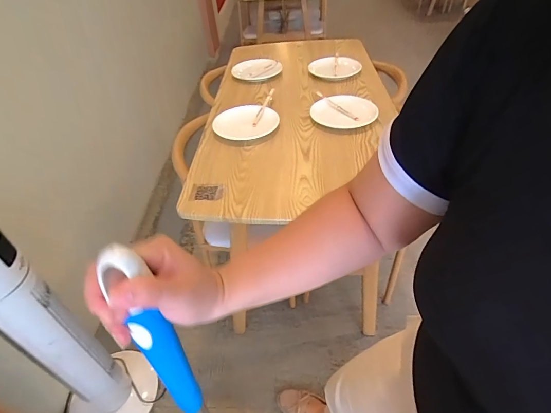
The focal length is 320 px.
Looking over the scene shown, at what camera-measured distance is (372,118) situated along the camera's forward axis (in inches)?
35.37

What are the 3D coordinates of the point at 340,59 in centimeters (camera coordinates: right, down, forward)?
(23.9, -54.4, 119.8)

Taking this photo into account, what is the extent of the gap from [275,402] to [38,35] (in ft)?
4.966

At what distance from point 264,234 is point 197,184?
0.316 m

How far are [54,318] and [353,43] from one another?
142.7 centimetres

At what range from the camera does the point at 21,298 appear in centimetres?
64.0

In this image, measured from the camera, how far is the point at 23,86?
142.0 centimetres

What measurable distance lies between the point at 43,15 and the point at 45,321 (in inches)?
37.13

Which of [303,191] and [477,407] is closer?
[477,407]

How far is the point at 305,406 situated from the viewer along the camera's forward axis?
3.262ft

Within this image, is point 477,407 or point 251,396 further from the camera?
point 251,396

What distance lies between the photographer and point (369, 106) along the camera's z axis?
934mm

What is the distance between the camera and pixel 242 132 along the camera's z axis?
90.4 cm

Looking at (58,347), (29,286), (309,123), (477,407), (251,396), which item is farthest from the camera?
(251,396)

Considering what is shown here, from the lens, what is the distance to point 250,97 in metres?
1.140

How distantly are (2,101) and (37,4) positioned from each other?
30.53 inches

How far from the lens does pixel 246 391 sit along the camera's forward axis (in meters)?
1.089

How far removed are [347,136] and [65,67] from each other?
3.976 feet

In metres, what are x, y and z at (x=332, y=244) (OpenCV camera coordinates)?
(0.057, 0.038, 0.323)

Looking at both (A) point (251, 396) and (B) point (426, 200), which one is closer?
(B) point (426, 200)

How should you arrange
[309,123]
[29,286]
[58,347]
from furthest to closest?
[309,123] → [58,347] → [29,286]

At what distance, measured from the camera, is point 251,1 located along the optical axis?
86.98 inches

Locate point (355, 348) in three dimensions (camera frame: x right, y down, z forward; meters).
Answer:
(0.290, 0.514, 1.168)
